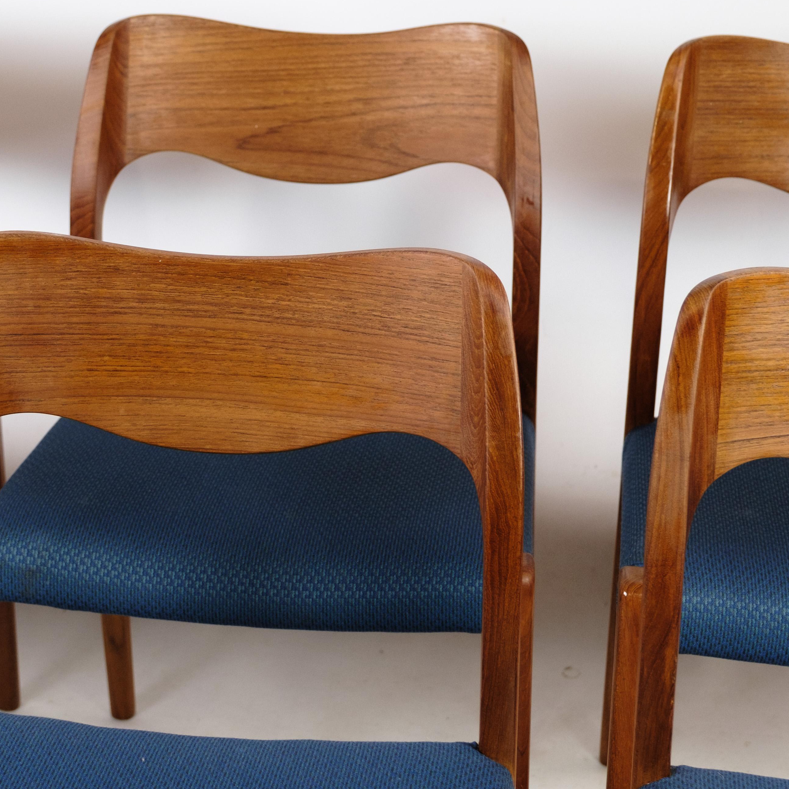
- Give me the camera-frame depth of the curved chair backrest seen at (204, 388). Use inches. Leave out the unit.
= 57.4
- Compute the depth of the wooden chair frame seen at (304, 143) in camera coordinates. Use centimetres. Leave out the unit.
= 196.3
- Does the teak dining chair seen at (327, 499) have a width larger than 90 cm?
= No
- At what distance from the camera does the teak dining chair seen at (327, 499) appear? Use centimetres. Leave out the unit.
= 172.6
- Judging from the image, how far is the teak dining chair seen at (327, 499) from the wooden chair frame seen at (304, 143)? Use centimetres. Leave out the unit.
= 40.3
